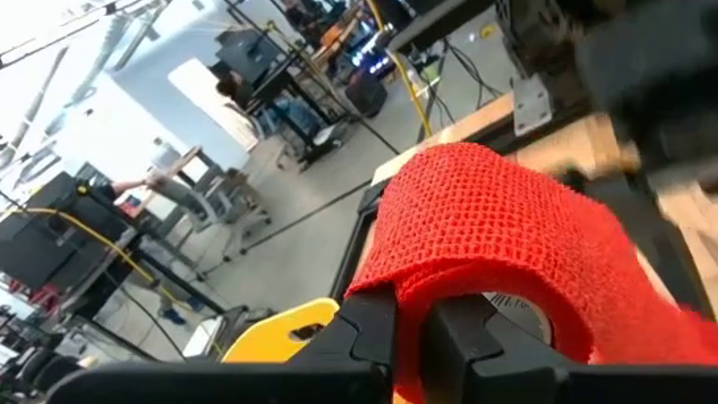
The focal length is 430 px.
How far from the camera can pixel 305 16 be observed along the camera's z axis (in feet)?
14.664

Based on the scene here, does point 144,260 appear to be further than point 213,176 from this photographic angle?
No

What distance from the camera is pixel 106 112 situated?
13.691 feet

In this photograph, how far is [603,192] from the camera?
0.778 feet

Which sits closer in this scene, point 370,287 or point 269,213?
point 370,287

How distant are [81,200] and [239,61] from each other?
231.4cm

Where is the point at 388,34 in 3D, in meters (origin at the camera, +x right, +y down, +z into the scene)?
(0.074, -0.413, 1.059)

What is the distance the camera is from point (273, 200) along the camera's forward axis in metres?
4.824

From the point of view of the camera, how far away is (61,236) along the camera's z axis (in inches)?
85.70

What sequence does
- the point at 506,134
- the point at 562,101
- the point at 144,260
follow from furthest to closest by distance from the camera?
the point at 144,260 > the point at 506,134 > the point at 562,101

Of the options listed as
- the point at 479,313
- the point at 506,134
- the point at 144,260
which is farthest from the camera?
the point at 144,260

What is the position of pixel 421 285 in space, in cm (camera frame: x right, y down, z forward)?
(1.2, 1.6, 8.2)

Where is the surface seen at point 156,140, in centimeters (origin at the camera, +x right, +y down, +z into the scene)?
(-207.4, -62.8, 440.1)

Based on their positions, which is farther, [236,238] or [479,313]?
[236,238]

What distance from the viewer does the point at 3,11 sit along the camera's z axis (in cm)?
328.9

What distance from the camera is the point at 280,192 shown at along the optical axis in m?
4.877

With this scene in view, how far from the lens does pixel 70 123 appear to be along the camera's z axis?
3992mm

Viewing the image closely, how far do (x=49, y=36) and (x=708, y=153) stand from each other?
14.765ft

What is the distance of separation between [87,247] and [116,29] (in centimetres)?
296.3

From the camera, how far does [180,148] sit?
4.559m

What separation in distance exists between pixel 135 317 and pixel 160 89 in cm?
251.9

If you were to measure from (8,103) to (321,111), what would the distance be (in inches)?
107.19

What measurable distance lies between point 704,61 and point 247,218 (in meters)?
4.797
